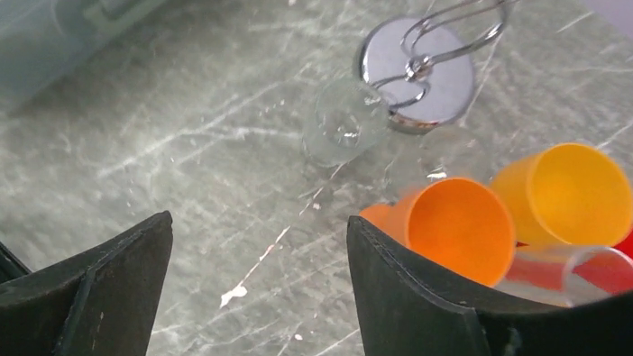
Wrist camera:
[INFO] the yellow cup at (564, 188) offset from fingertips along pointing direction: 13 centimeters
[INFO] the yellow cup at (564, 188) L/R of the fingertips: right
